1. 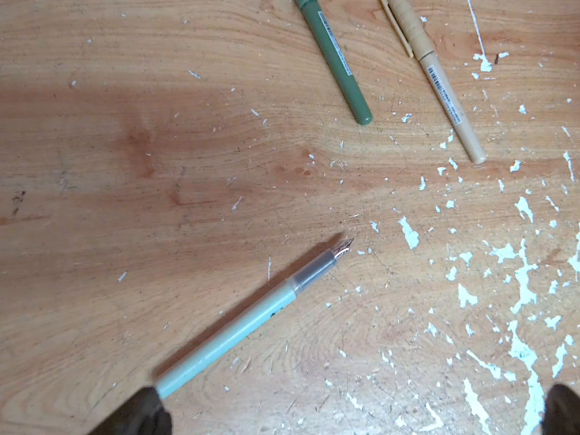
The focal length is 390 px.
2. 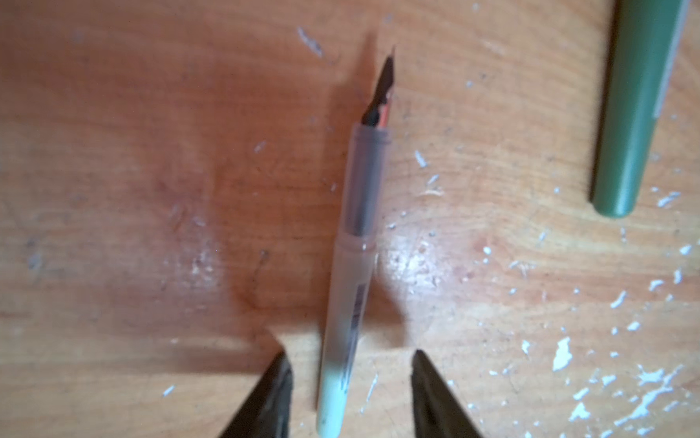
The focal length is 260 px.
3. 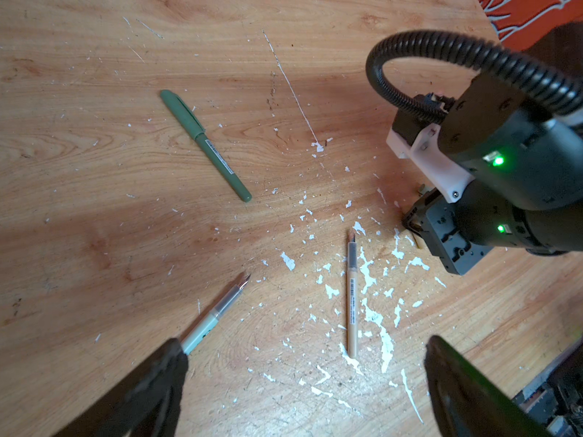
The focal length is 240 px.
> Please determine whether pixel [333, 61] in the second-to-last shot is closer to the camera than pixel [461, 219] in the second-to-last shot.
Yes
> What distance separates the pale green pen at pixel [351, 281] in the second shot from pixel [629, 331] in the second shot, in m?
~0.148 m
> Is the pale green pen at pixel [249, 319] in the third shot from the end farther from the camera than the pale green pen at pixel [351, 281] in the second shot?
Yes
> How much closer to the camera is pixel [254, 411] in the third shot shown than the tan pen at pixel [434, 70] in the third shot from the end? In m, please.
0.033 m
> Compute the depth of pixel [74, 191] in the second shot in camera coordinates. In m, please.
~0.063 m
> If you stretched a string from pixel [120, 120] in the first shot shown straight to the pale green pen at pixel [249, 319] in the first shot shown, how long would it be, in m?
~0.124 m
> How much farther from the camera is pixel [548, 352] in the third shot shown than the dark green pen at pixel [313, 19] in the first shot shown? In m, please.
0.087 m
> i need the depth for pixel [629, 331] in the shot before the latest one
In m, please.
~0.130 m
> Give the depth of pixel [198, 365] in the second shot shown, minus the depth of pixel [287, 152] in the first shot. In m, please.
-0.151 m
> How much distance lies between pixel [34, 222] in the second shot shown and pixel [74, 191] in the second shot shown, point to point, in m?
~0.013 m
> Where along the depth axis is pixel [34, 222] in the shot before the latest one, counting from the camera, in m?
~0.064 m
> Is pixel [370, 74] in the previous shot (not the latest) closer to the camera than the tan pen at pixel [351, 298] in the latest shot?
Yes
